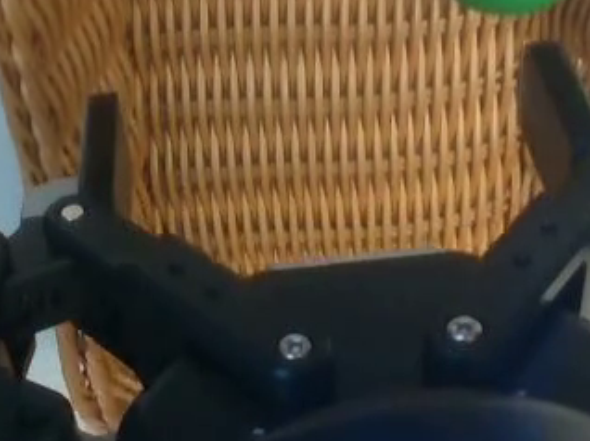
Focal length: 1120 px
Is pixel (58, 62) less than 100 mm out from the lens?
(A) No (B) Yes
(A) No
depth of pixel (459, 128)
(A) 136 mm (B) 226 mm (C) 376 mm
(C) 376 mm
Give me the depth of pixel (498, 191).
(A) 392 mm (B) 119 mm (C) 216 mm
(A) 392 mm
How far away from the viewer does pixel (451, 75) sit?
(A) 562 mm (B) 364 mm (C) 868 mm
(B) 364 mm
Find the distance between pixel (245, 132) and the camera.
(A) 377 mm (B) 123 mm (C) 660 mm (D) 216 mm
(A) 377 mm
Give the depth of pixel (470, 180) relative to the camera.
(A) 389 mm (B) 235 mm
(A) 389 mm
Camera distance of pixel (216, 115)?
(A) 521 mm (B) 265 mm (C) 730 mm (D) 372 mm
(D) 372 mm
